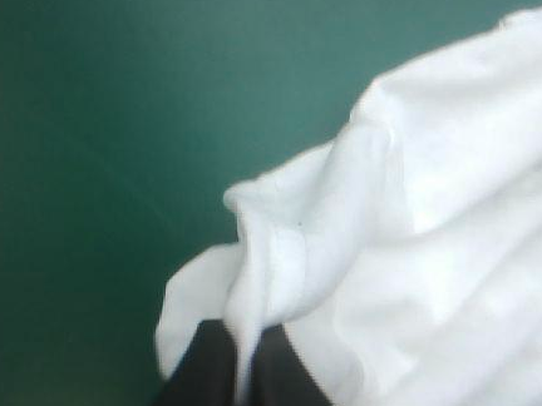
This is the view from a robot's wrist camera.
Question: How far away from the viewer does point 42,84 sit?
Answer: 12.3 inches

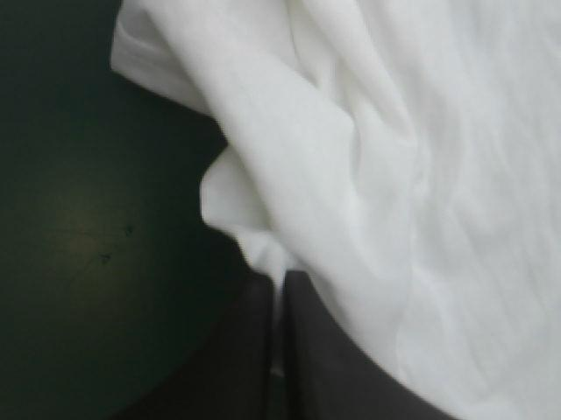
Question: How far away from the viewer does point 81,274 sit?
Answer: 6.6 inches

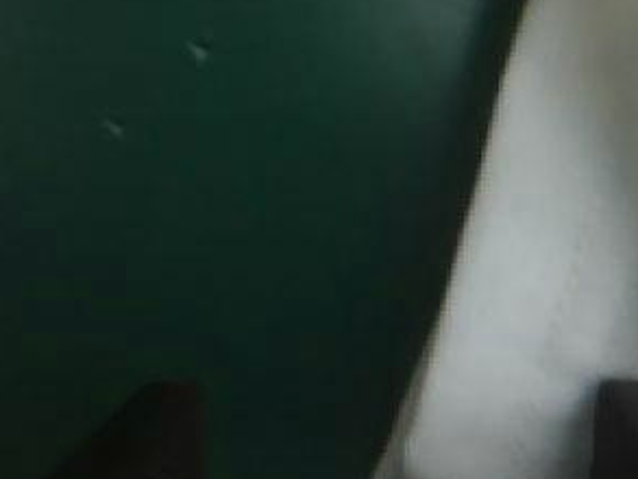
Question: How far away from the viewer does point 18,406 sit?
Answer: 5.6 inches

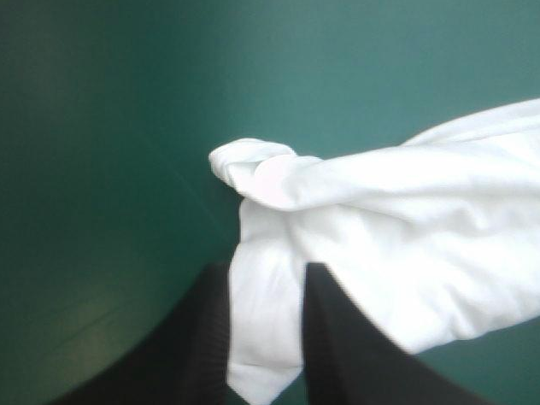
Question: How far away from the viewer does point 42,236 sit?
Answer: 11.1 inches

